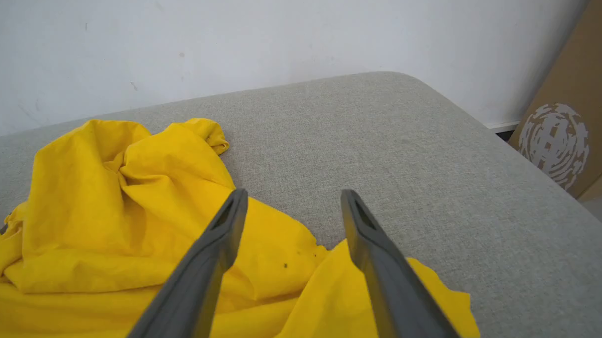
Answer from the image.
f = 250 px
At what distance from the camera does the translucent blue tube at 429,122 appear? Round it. I can't spot any translucent blue tube.
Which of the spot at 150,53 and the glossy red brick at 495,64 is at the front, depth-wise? I don't see a glossy red brick.
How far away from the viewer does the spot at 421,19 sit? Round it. Approximately 0.51 m
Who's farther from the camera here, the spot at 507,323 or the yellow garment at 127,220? The yellow garment at 127,220
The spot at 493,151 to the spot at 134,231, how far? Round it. Approximately 0.38 m
